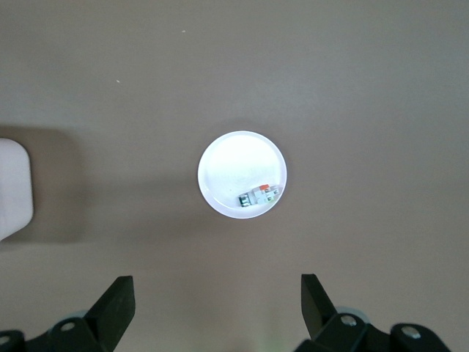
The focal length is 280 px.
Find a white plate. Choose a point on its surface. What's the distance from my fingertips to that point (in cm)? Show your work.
Where the fingertips would meet: at (217, 280), depth ~ 16.4 cm
White plate: at (242, 160), depth ~ 60.0 cm
Forward = object depth - fingertip depth = 60.0 - 16.4 = 43.6 cm
Right of the fingertips ~ 2.3 cm
Down from the fingertips ~ -9.4 cm
Distance = sqrt(forward**2 + right**2 + down**2) = sqrt(43.6**2 + 2.3**2 + (-9.4)**2) = 44.7 cm
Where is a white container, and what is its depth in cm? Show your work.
Location: (15, 170)
Edge pixels: (16, 142), (16, 231)
Size in pixels = 231 - 142 = 89 px
True size ~ 17.9 cm
Depth = focal length * true size / size in pixels = 280 * 17.9 / 89 = 56.3 cm
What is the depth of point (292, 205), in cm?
62.0
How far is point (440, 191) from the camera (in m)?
0.615
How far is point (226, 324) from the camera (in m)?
0.665
